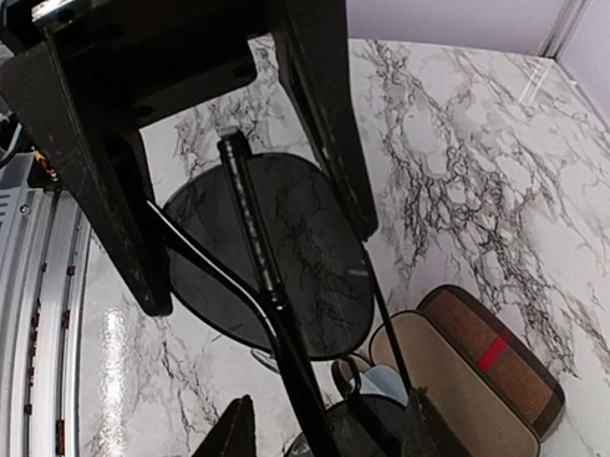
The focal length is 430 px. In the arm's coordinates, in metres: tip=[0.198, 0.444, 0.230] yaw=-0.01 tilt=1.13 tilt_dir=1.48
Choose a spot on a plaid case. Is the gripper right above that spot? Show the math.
Plaid case: at (479, 336)
Where the gripper would land: (329, 418)
Gap right in the image ≈ 0.149 m
Gap up in the image ≈ 0.089 m
Image right, in the arm's axes = (cos(yaw), sin(yaw)) = (cos(-0.01), sin(-0.01)) = (1.000, -0.010)
Image up, in the arm's axes = (-sin(yaw), cos(yaw)) = (0.010, 1.000)
Move = gap right · image right + gap up · image up = 0.149 · (1.000, -0.010) + 0.089 · (0.010, 1.000) = (0.150, 0.088) m
Target = tip + move = (0.198, 0.444) + (0.150, 0.088) = (0.348, 0.532) m
Length of the move = √(0.150² + 0.088²) = 0.174 m
Lined up (within 0.02 m)? 0.174 ≥ 0.02, so no
